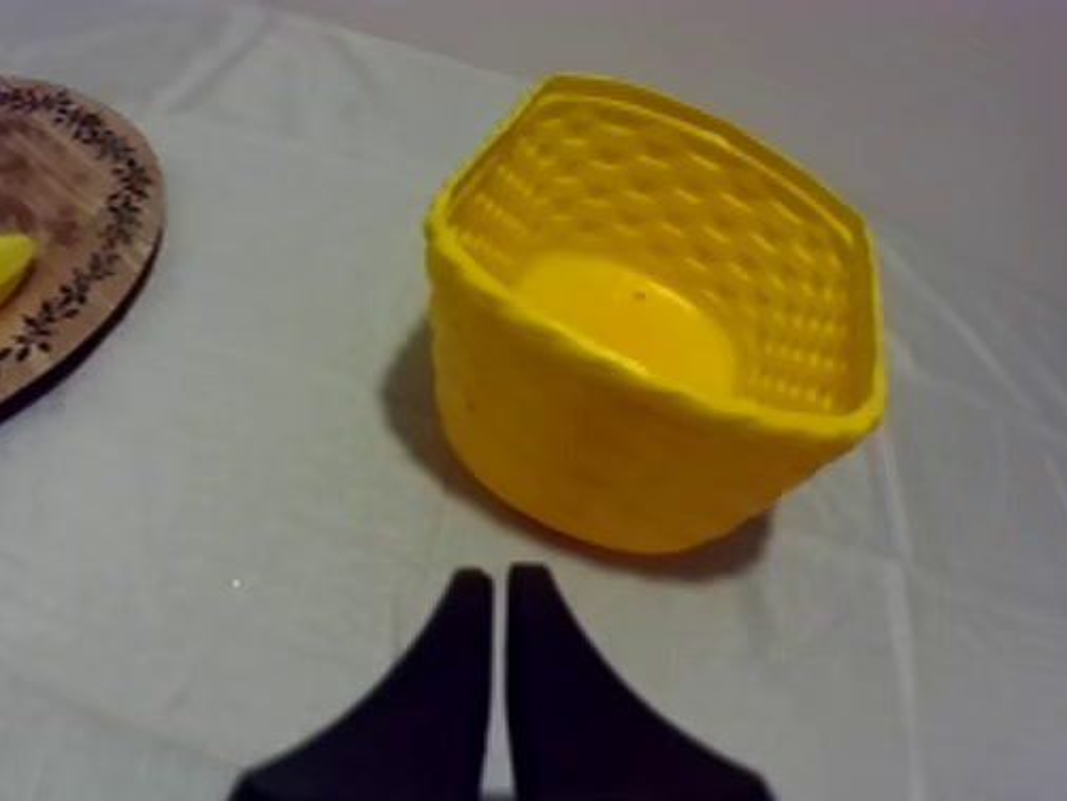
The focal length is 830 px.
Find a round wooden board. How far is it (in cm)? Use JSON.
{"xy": [58, 167], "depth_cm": 37.9}
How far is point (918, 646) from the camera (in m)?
0.344
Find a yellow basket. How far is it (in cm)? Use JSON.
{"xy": [654, 307], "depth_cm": 44.7}
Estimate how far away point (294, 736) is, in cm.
24.2
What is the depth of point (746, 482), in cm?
28.3
